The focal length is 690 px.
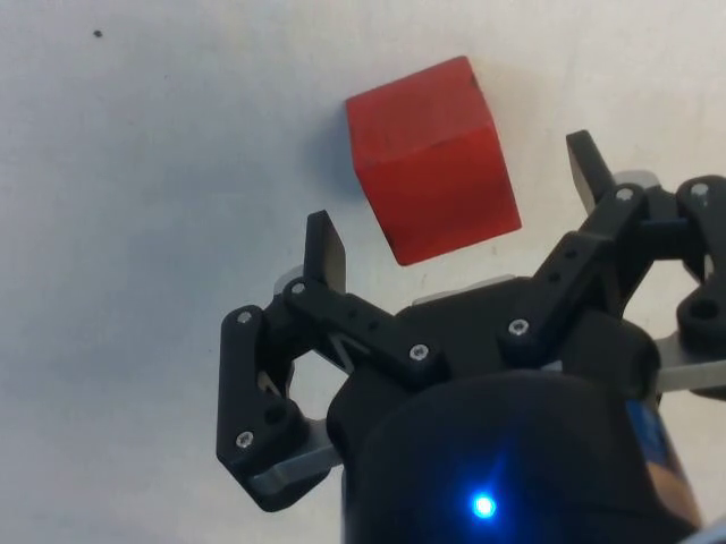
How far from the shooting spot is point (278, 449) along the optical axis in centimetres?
14.9

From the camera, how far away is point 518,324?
13.6 cm

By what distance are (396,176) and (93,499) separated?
1.074ft

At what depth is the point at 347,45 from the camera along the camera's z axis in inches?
10.06

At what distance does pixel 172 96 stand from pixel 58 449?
0.243 metres

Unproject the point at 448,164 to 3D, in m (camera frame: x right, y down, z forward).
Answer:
(0.028, -0.040, 0.232)

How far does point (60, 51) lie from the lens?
24.9 cm

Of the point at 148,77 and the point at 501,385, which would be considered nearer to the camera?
the point at 501,385

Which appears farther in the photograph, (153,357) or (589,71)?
(153,357)

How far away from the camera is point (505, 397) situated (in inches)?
4.60

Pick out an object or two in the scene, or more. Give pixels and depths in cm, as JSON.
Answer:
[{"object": "cube", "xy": [431, 159], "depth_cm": 23.1}]

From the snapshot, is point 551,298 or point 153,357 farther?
point 153,357

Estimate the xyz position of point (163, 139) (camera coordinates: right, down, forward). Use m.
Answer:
(-0.080, -0.057, 0.275)

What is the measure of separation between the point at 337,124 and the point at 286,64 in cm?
3.1

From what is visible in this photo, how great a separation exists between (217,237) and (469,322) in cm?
18.6

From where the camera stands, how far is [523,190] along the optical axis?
0.307 m

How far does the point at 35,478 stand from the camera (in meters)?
0.422

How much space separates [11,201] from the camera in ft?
0.948
